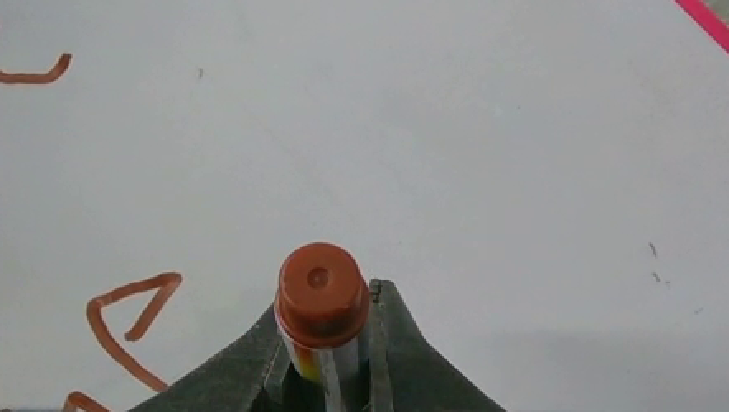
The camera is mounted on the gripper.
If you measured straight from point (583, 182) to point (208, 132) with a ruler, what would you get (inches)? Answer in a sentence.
Point (583, 182) and point (208, 132) sit about 4.3 in from each other.
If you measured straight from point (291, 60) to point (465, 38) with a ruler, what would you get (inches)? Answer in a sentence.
Point (291, 60) and point (465, 38) sit about 2.1 in from each other.
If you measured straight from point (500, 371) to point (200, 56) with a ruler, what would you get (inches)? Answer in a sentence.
Point (500, 371) and point (200, 56) sit about 4.8 in from each other.
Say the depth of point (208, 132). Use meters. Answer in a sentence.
The estimated depth of point (208, 132) from the camera is 0.201 m.
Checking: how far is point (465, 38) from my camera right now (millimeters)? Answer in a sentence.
The camera is separated from point (465, 38) by 216 mm.
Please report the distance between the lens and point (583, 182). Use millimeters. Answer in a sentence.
Relative to the camera, point (583, 182) sits at a depth of 210 mm.
